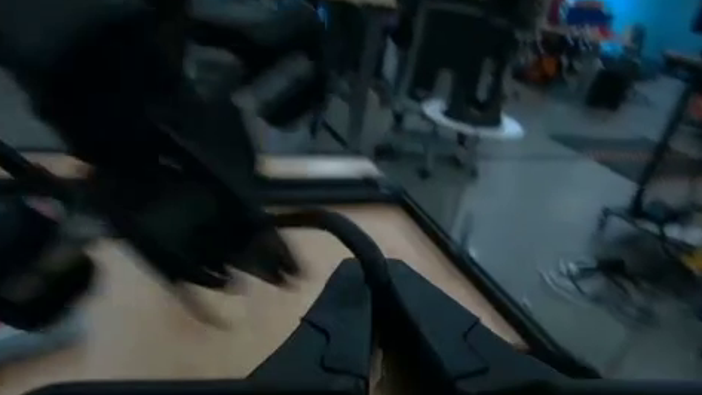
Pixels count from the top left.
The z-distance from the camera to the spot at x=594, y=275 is 2.36m.
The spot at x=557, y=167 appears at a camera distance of 3.75m.
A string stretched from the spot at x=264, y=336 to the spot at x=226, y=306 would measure 0.06m.
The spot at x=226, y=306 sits 0.52m from the camera.
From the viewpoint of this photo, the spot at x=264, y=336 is 0.49m away.
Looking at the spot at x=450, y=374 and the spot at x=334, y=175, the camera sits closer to the spot at x=450, y=374.
